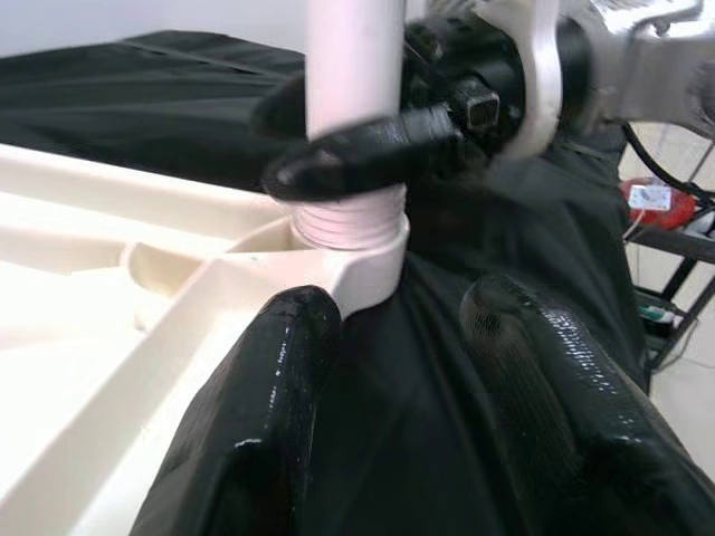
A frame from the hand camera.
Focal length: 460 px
Prompt: How far back from the lens is the spot at x=467, y=103? I need it in meters.
Response: Approximately 0.163 m.

Prompt: Estimate depth: the spot at x=308, y=197. I need it in meters.
Response: Somewhere near 0.161 m.

Prompt: What is the Euclidean distance between the spot at x=398, y=423 and the spot at x=308, y=197? I need it in meters.
Response: ~0.098 m

Prompt: Please report the distance between the lens and the spot at x=551, y=58. I need it in meters.
Response: 0.168 m from the camera.

Prompt: Can you tell how far the spot at x=318, y=82 is from the camera? I need it in meters.
Response: About 0.170 m from the camera.

Prompt: Which is further off, the spot at x=398, y=423 or the spot at x=354, y=163?
Response: The spot at x=398, y=423.

Prompt: How far back from the lens is the spot at x=340, y=274? I need it in meters.
Response: Looks like 0.189 m.

